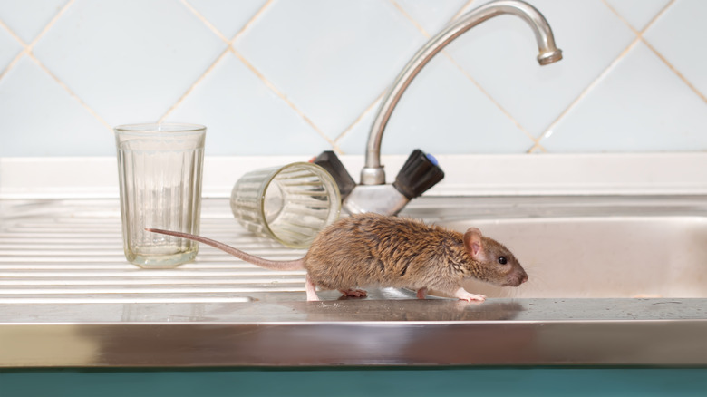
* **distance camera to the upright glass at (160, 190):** 30.5 inches
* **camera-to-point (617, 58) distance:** 40.3 inches
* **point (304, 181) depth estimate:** 35.4 inches
